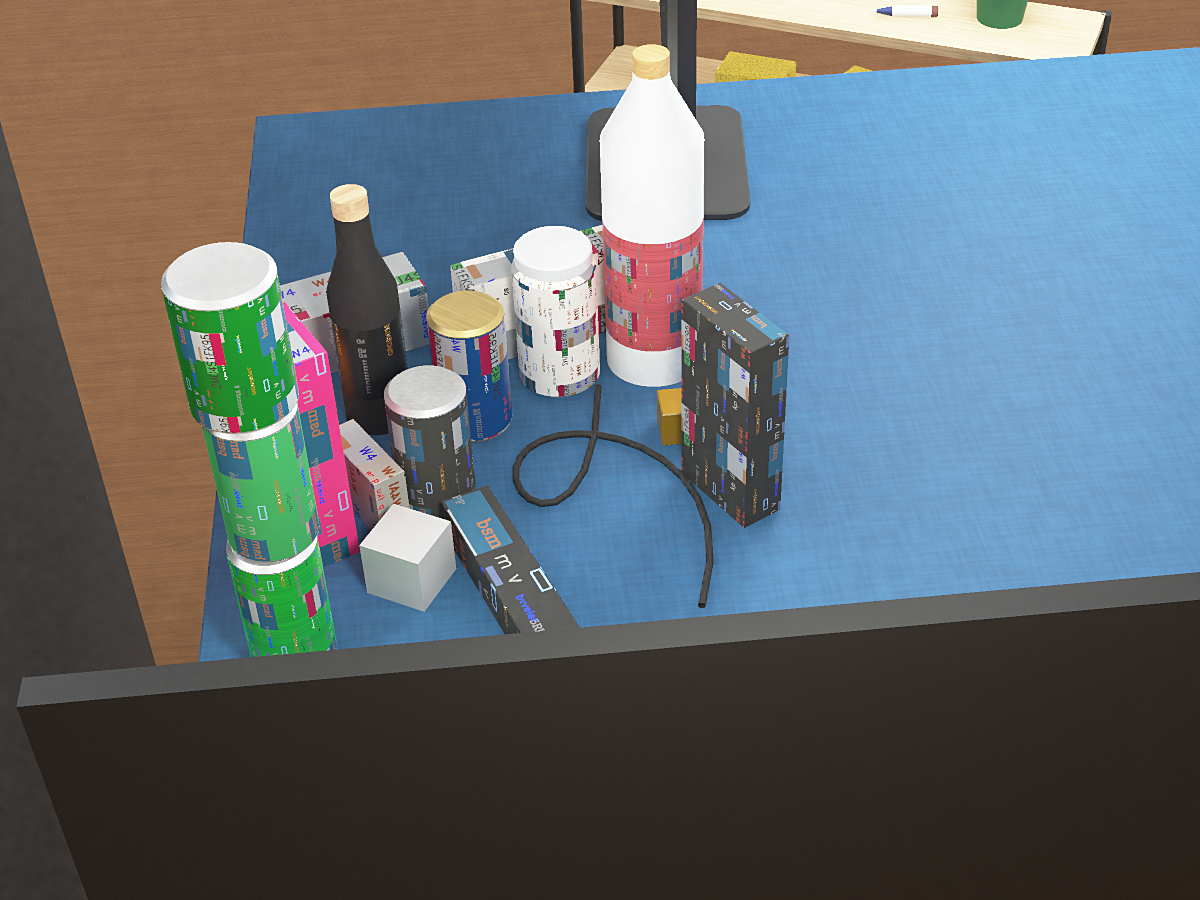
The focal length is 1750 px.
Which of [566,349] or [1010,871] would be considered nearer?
[1010,871]

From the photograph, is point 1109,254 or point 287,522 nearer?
point 287,522

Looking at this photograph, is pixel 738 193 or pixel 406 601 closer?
pixel 406 601

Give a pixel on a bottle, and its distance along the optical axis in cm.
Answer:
[650,222], 147.3 cm

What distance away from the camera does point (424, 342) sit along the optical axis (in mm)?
1641

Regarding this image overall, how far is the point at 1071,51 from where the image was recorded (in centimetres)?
224.9

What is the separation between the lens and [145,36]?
13.540ft

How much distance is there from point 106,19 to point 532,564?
3.252 meters

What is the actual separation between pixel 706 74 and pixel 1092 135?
0.792 meters

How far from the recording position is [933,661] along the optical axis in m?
0.939

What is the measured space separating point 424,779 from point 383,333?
1.955 ft

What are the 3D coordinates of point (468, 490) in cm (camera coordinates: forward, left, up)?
(145.1, 10.9, -3.4)

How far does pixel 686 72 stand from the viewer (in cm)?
177.2

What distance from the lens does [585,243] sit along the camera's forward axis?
4.962 ft

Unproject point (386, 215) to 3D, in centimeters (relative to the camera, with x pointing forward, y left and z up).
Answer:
(181.6, 22.2, 24.4)

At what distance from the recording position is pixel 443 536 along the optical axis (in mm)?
1377

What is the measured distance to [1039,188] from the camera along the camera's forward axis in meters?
1.820

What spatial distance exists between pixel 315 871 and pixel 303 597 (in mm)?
308
